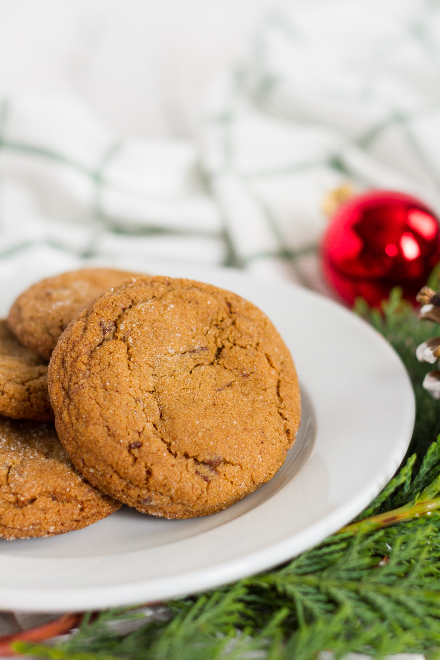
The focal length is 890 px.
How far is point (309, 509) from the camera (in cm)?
25.1
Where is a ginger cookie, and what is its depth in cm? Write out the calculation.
Position in the image: (175, 395)
Edge pixels: (58, 346), (289, 445)
Size in pixels = √((289 - 58)² + (445 - 346)²) = 251 px
Physical size ≈ 7.7 cm
Distance = focal length × physical size / size in pixels = 890 × 7.7 / 251 = 27.3 cm
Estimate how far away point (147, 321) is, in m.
0.281
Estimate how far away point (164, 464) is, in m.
0.258
